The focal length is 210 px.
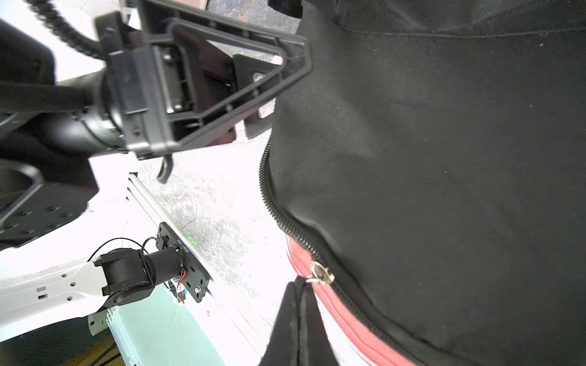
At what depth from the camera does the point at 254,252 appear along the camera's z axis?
358mm

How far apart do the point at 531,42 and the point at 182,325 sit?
699 millimetres

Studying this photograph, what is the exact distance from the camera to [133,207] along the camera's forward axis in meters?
0.602

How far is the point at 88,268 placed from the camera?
334mm

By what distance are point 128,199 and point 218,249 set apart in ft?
1.361

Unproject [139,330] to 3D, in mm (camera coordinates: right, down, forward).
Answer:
(-491, 444, 646)

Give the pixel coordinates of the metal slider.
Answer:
(322, 274)

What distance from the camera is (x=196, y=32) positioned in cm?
9.8

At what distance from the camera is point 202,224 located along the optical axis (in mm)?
434

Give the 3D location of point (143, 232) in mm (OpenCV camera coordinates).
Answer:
(-428, 142, 578)

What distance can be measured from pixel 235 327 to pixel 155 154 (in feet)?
1.300

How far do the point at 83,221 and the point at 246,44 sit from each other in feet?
2.492

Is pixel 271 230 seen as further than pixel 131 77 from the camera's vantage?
Yes

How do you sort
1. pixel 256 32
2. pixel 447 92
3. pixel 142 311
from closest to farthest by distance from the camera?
pixel 256 32
pixel 447 92
pixel 142 311

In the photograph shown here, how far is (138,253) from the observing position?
0.401 m

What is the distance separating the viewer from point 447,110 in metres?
0.149

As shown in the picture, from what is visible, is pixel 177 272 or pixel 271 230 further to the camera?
pixel 177 272

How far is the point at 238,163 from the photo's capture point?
1.207 ft
